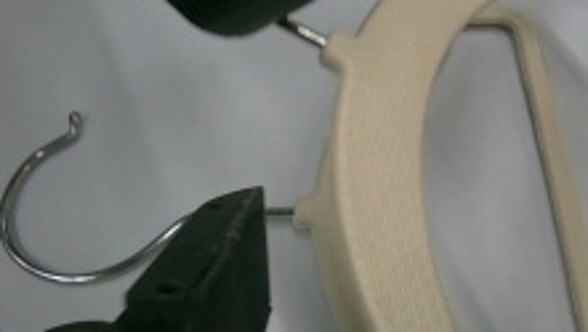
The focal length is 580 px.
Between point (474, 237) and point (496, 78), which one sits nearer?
point (474, 237)

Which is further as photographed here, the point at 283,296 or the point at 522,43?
the point at 522,43

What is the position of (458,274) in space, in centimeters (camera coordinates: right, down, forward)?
(4.2, 2.8, 14.1)

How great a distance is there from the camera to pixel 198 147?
0.170 m

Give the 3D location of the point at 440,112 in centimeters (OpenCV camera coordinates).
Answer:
(4.4, -1.6, 17.0)

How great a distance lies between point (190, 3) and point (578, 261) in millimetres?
110

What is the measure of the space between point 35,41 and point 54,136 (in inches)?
1.59

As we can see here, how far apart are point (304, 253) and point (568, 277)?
0.068 meters

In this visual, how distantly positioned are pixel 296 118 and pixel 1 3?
0.361ft

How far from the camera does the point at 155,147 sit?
0.561 feet

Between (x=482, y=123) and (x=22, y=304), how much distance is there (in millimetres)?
130

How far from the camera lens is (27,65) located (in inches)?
7.58

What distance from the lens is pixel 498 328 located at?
0.133 metres

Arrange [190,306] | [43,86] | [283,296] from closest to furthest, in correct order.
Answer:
[190,306]
[283,296]
[43,86]

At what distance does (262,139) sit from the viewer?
0.556ft

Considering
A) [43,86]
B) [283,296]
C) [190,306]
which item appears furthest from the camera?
[43,86]

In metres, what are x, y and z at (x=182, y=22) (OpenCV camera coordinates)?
(-0.035, -0.047, 0.198)

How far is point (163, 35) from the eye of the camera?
19.5 centimetres

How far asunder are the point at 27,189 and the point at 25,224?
0.011 metres

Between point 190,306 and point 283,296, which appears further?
point 283,296

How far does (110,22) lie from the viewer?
200 mm

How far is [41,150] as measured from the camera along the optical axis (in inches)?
6.80

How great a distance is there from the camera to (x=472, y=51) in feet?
0.598
